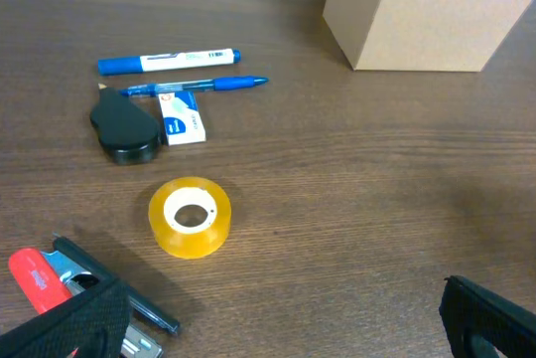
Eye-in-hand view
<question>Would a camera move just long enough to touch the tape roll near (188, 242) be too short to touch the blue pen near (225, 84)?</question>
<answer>yes</answer>
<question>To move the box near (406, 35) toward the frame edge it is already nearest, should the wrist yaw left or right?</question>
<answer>left</answer>
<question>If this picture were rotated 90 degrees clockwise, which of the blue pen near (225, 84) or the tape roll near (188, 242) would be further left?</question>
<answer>the tape roll</answer>
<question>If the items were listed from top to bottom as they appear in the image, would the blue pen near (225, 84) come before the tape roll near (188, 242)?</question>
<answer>yes</answer>
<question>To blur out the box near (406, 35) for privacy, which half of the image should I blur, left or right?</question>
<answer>right</answer>
